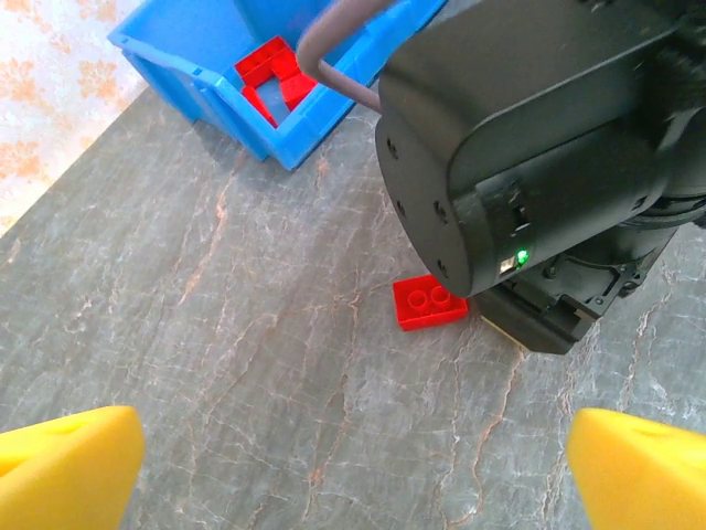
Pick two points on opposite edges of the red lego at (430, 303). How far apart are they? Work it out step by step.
Actual size ≈ 3.5 cm
Edge pixels: (425, 276), (435, 325)
Size in the image = √((435 − 425)² + (325 − 276)²) = 50 px
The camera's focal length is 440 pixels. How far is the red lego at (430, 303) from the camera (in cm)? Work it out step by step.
Distance = focal length × actual size ÷ size in the image = 440 × 3.5 ÷ 50 = 30.8 cm
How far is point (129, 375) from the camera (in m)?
0.379
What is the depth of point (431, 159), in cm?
9.9
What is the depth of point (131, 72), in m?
0.598
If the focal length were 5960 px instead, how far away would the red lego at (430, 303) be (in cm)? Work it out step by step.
Distance = focal length × actual size ÷ size in the image = 5960 × 3.5 ÷ 50 = 417.2 cm
